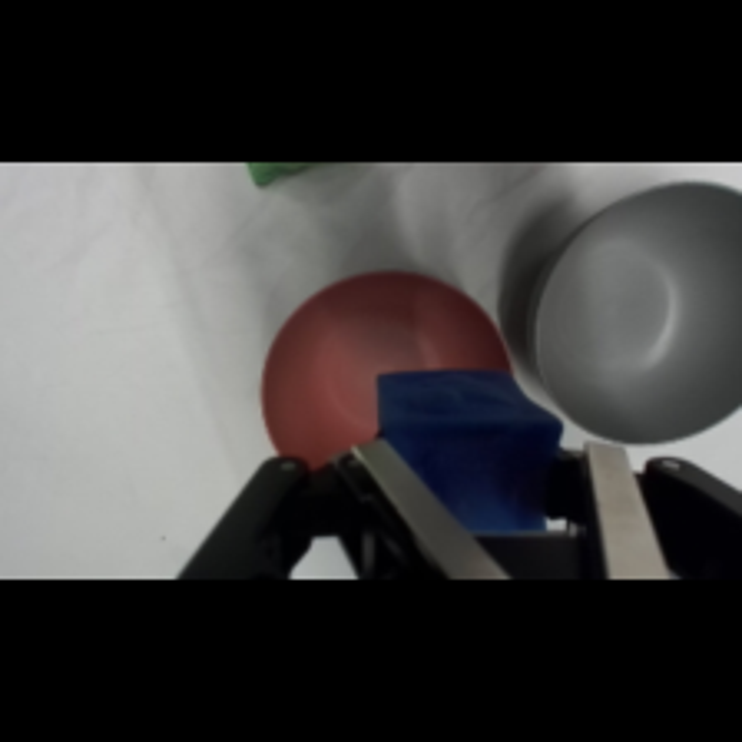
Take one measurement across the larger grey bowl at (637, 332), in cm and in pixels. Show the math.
Real size ≈ 17.0 cm
Opposite edges: (637, 197), (637, 442)
Apparent size = 442 - 197 = 245 px
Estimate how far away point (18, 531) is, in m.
0.36
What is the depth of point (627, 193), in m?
0.30
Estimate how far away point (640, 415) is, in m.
0.31
